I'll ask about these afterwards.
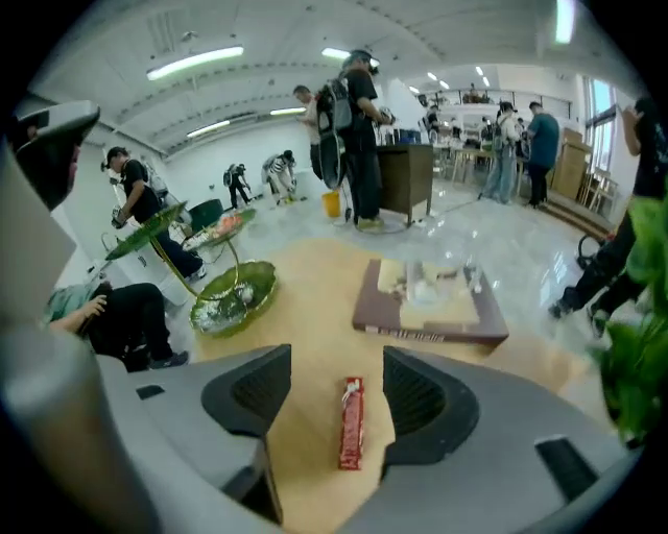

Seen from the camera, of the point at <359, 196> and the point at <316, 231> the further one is the point at <316, 231>.
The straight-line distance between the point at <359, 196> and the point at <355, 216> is 0.29m.
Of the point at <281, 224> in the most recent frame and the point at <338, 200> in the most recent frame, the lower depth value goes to the point at <338, 200> in the most recent frame.
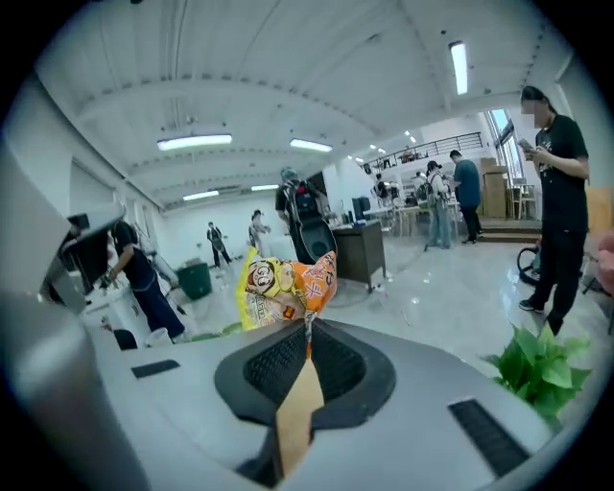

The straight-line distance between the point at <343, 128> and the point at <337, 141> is 0.69m.
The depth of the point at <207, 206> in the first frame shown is 2.07m.
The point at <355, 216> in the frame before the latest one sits 1.62m from the camera.
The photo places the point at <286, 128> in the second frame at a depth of 2.50m.
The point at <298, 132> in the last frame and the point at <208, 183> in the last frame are 3.32m apart.
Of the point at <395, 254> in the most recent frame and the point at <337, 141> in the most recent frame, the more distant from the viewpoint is the point at <337, 141> in the most recent frame.
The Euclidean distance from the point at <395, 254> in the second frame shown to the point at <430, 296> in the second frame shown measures 1.41m.
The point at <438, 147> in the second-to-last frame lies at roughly 2.57m from the camera.
